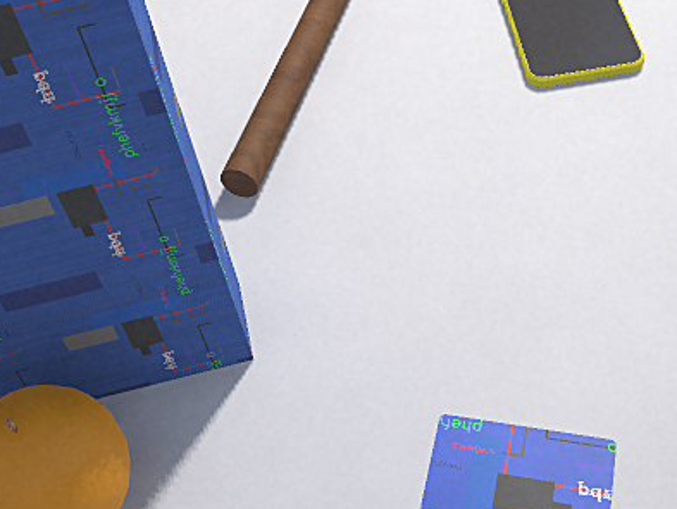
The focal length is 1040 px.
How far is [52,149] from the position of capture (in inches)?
16.78

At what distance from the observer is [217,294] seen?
51.8 cm

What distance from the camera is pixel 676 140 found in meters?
0.626

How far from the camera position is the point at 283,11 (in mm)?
759

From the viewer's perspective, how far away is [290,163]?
0.658m

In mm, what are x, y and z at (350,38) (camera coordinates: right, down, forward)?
(8, -152, 728)

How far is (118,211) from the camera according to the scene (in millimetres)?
461

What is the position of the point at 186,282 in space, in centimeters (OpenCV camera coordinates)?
(-7.4, 1.3, 50.6)

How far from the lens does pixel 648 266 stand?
570 millimetres

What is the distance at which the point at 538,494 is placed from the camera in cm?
49.5

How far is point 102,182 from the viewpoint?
44.6 cm
